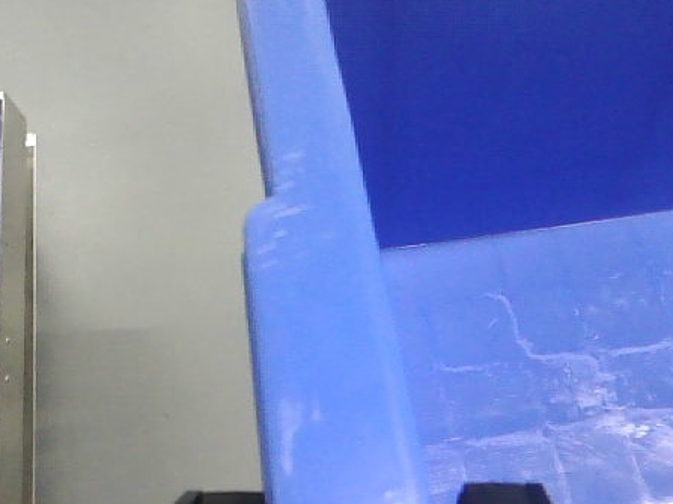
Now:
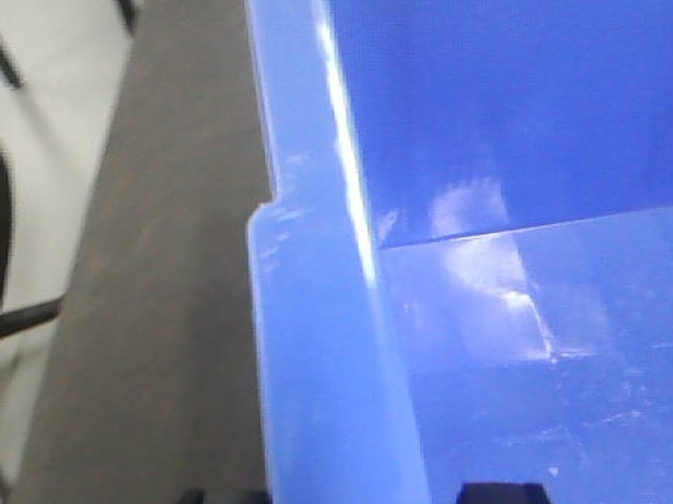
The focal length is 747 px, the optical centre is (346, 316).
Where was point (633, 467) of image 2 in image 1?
[606, 469]
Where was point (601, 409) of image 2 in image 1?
[574, 412]
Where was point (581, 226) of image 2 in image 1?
[554, 229]
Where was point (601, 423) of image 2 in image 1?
[575, 425]
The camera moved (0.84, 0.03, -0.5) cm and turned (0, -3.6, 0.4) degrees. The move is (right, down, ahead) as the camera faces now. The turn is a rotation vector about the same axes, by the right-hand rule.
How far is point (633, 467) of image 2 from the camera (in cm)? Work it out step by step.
In image 1: (606, 469)
Lens distortion: small
Without the rotation = (606, 469) rotated by (0, 3.6, -0.4) degrees = (661, 471)
Disparity in x = 661 − 633 = 28 px
Pixels from centre = 661 − 346 = 315 px
Depth = (focal length × move right − pixels from centre × move ahead) ÷ disparity = (747 × 0.84 − 315 × (-0.5)) ÷ 28 = (627.48 − (-157.5)) ÷ 28 = 784.98 ÷ 28 = 28.0 cm
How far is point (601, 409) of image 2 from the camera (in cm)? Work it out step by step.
In image 1: (574, 412)
Lens distortion: small
Without the rotation = (574, 412) rotated by (0, 3.6, -0.4) degrees = (627, 412)
Disparity in x = 627 − 601 = 26 px
Pixels from centre = 627 − 346 = 281 px
Depth = (focal length × move right − pixels from centre × move ahead) ÷ disparity = (747 × 0.84 − 281 × (-0.5)) ÷ 26 = (627.48 − (-140.5)) ÷ 26 = 767.98 ÷ 26 = 29.5 cm
